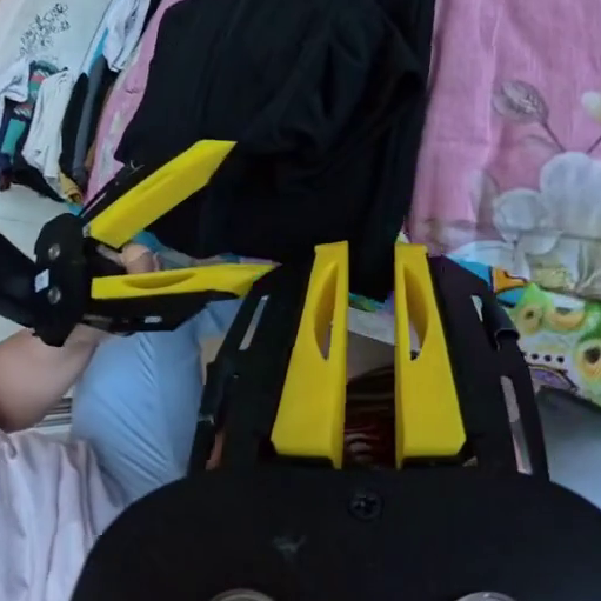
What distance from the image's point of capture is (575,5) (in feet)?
0.303

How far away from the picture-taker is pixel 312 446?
6.5cm

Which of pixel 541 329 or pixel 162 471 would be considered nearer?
pixel 541 329

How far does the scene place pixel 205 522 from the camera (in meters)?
0.050

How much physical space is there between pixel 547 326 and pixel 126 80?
2.910 ft

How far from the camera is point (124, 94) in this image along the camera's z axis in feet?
1.972

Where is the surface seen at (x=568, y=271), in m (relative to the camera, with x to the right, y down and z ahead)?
(0.140, -0.011, 0.136)

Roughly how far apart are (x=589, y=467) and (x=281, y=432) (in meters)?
0.217

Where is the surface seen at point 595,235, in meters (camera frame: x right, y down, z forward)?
(0.146, -0.027, 0.119)

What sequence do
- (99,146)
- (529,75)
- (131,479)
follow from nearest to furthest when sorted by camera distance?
(529,75), (131,479), (99,146)

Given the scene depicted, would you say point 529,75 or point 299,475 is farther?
point 529,75

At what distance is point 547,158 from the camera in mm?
126

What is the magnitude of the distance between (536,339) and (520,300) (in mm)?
26

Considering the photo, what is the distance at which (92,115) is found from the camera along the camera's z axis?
733 millimetres

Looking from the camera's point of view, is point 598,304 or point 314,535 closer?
point 314,535

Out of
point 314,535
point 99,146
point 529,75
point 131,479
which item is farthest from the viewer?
point 99,146

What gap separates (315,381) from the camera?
75 mm

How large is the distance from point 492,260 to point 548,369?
0.078 m

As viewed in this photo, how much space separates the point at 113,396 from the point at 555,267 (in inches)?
20.72

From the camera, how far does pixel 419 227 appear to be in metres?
0.183

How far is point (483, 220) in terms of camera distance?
15.8 centimetres

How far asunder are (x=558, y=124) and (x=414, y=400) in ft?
0.528

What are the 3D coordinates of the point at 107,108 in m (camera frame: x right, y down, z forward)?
(-0.522, -0.456, 0.695)
